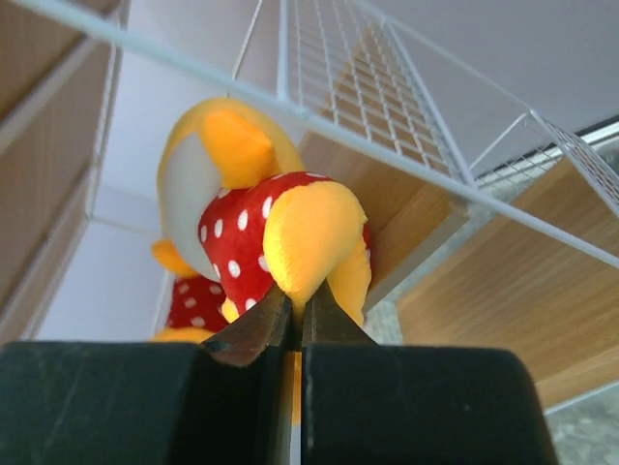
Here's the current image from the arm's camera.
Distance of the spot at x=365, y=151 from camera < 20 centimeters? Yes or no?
Yes.
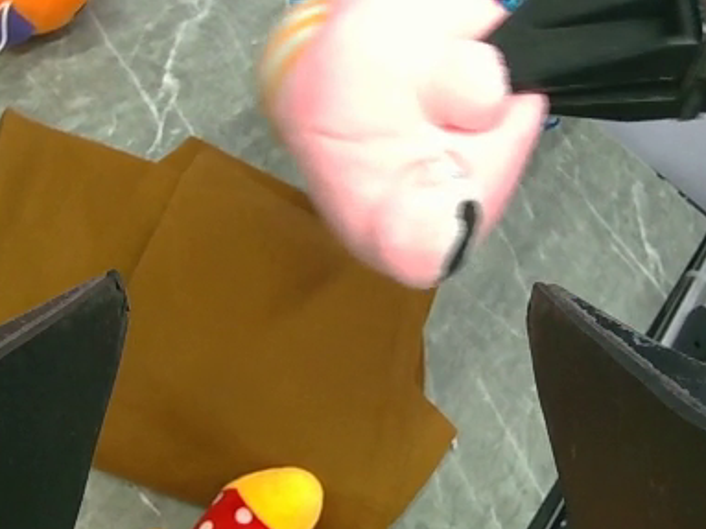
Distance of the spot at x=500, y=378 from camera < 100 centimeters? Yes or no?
Yes.
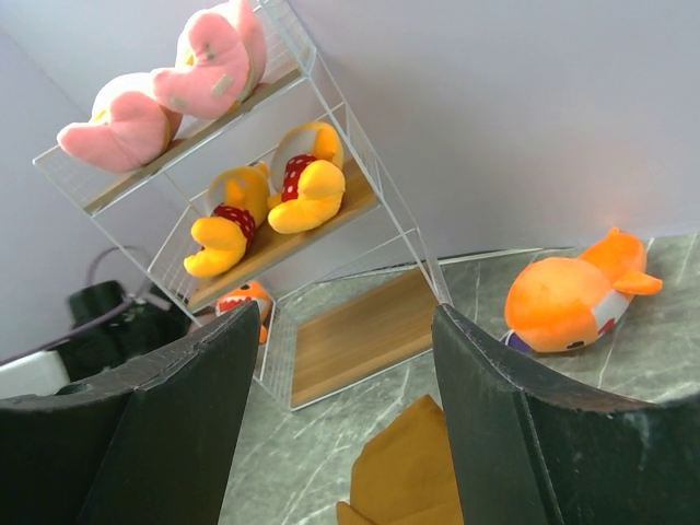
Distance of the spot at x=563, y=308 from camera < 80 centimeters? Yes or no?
Yes.
